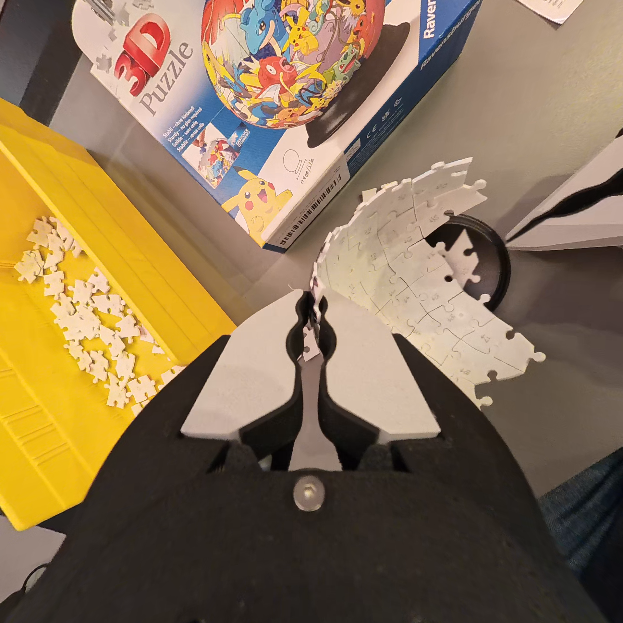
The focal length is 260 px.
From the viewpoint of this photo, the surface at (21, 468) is 22.1 cm away.
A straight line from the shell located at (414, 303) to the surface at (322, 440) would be 15.1 cm long.
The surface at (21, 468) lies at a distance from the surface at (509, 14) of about 50.5 cm.
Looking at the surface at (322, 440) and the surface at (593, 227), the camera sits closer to the surface at (593, 227).
